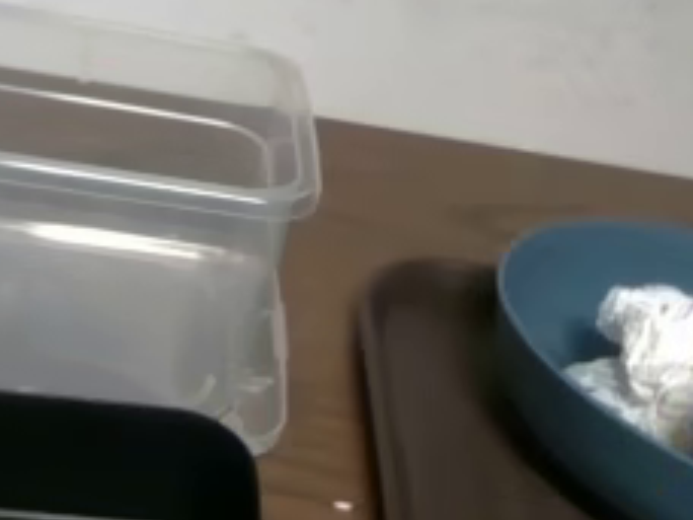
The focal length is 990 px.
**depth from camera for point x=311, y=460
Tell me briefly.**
Along the camera's viewing axis, point x=311, y=460 is 35.4 cm out.

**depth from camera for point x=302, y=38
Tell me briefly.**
Along the camera's viewing axis, point x=302, y=38 is 59.6 cm out.

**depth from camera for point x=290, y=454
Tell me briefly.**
Along the camera's viewing axis, point x=290, y=454 is 35.4 cm out.

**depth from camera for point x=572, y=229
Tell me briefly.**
Along the camera's viewing axis, point x=572, y=229 is 45.0 cm out.

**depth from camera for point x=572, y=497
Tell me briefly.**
Along the camera's viewing axis, point x=572, y=497 is 37.0 cm out.

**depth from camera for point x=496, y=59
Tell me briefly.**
Along the camera's viewing axis, point x=496, y=59 is 61.5 cm out.

